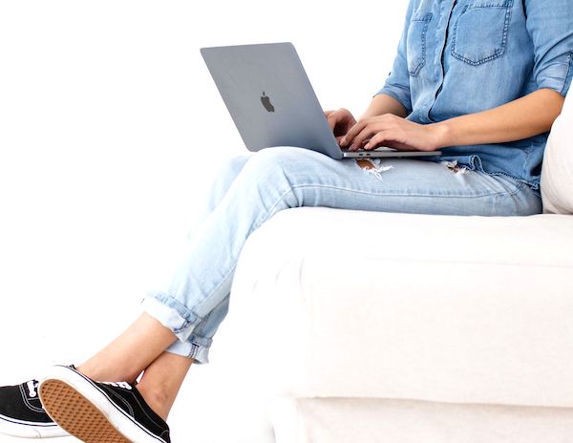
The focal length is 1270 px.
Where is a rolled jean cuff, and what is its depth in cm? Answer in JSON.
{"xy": [171, 315], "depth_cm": 244.7}
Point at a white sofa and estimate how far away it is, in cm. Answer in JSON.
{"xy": [414, 321], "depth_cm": 210.3}
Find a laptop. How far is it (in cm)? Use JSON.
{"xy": [277, 100], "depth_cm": 264.6}
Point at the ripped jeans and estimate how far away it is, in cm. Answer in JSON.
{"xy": [306, 187], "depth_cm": 247.5}
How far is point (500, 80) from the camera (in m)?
2.678
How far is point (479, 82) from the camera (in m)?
2.697
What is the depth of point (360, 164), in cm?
259.6
